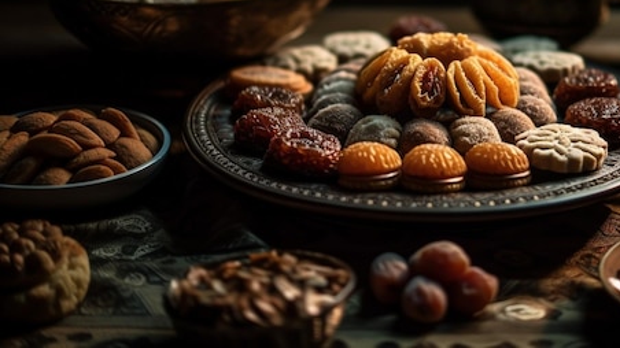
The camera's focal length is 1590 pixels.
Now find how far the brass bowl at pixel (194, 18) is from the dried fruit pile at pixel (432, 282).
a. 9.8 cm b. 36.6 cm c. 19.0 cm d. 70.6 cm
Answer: b. 36.6 cm
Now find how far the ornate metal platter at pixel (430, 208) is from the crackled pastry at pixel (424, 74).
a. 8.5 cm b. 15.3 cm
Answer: b. 15.3 cm
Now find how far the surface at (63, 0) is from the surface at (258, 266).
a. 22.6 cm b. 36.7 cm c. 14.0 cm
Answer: b. 36.7 cm
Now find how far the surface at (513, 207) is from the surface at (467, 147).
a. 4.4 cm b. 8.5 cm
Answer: b. 8.5 cm
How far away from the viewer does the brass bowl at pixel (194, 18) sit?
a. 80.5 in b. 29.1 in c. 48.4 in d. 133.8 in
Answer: c. 48.4 in
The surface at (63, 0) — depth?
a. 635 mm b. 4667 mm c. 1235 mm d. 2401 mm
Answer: c. 1235 mm
